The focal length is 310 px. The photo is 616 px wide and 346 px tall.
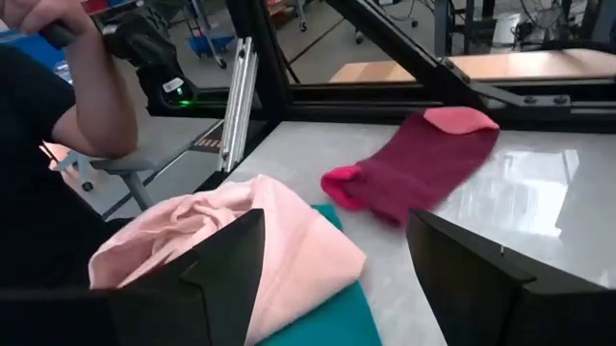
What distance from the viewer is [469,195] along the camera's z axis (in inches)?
8.94

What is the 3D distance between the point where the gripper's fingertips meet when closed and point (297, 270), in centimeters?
8.4

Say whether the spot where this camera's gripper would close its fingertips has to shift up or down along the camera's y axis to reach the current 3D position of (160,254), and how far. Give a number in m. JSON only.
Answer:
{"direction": "down", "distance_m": 0.029}

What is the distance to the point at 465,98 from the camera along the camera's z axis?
0.915 feet

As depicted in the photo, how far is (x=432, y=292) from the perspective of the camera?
8.9 centimetres

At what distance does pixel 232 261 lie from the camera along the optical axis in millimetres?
72

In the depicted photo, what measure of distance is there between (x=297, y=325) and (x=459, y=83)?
240 mm

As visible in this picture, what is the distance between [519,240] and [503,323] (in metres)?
0.158

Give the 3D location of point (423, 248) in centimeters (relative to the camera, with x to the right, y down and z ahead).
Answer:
(3.4, 2.2, 9.2)

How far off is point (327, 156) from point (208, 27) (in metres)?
3.764

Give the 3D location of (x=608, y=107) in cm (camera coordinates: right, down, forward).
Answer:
(23.4, -5.1, 24.0)

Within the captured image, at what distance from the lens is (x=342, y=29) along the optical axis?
3.355 metres

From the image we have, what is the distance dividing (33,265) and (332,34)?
3.399 m

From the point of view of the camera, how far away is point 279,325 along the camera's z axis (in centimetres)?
16.2

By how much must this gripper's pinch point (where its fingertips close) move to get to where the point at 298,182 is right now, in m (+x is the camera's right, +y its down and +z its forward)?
(-0.018, -0.010, 0.179)

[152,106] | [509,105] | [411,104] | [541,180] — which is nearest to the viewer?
[541,180]

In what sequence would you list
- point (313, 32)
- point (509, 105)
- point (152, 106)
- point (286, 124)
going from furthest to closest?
point (313, 32), point (152, 106), point (286, 124), point (509, 105)

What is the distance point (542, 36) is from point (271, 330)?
2.252m

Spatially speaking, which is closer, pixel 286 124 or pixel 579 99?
pixel 579 99

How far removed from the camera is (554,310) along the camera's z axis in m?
0.050

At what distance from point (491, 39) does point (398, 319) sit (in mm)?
2327

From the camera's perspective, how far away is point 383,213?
0.715ft

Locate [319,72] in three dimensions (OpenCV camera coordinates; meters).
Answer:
(0.097, -0.806, 2.502)

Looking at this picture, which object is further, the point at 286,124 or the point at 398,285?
the point at 286,124

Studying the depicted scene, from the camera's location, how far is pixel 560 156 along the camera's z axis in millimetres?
236

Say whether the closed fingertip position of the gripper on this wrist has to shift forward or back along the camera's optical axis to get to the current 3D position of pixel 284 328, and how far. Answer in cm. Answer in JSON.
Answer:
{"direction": "forward", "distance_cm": 5.5}

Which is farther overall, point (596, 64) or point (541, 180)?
point (596, 64)
